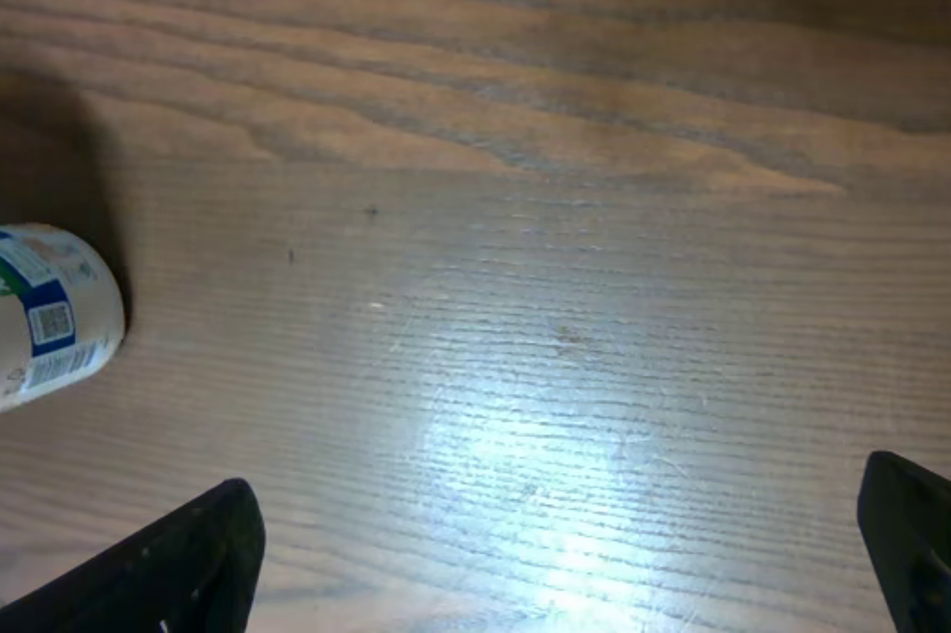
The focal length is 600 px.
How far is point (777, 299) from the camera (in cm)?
20.4
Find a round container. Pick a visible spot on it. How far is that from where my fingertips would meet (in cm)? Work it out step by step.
Where the fingertips would meet: at (542, 519), depth ≈ 9.5 cm
Round container: at (41, 294), depth ≈ 20.7 cm
Forward = object depth − fingertip depth = 20.7 − 9.5 = 11.2 cm
Right of the fingertips ≈ -17.7 cm
Down from the fingertips ≈ -3.7 cm
Straight-line distance = √(forward² + right² + down²) = √(11.2² + (-17.7)² + (-3.7)²) = 21.3 cm
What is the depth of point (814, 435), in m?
0.21
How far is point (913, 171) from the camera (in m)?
0.19
